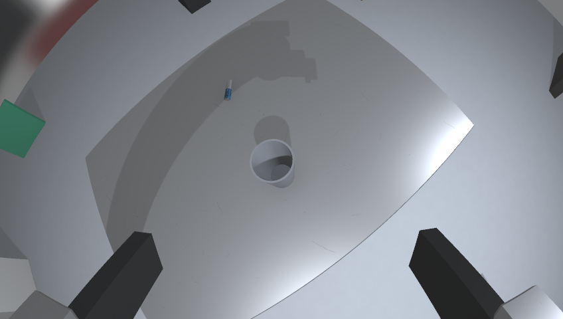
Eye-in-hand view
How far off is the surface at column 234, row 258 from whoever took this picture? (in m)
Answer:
About 0.411 m.
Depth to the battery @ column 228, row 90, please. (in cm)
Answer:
About 50.3 cm.
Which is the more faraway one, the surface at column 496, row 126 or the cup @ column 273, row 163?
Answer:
The surface at column 496, row 126.
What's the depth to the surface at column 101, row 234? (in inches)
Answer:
About 51.1 in.
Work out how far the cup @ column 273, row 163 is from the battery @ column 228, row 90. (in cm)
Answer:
About 20.4 cm.
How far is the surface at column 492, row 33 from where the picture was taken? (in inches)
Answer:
About 51.0 in.
